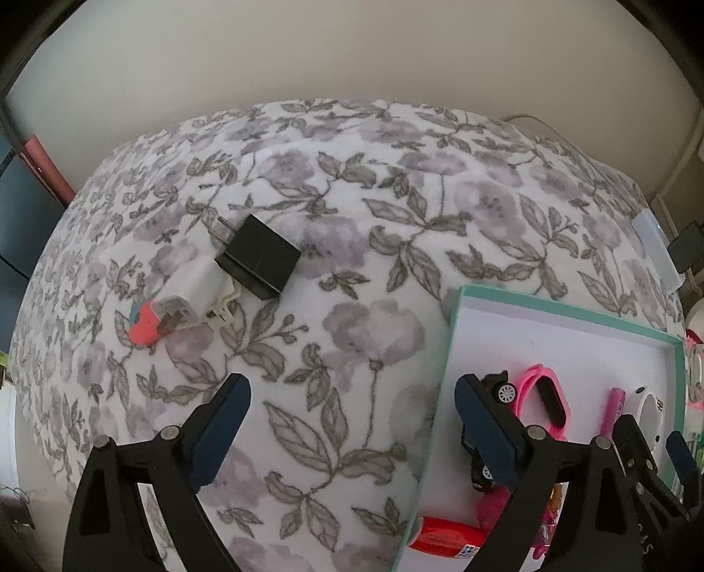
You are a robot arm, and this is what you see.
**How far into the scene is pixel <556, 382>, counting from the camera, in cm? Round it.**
14 cm

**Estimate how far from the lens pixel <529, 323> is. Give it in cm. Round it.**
17 cm

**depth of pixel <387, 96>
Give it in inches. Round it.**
13 in

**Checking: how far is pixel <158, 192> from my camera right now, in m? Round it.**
0.29 m

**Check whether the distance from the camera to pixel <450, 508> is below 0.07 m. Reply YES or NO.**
NO

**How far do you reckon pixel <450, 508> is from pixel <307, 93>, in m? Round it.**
0.55 m

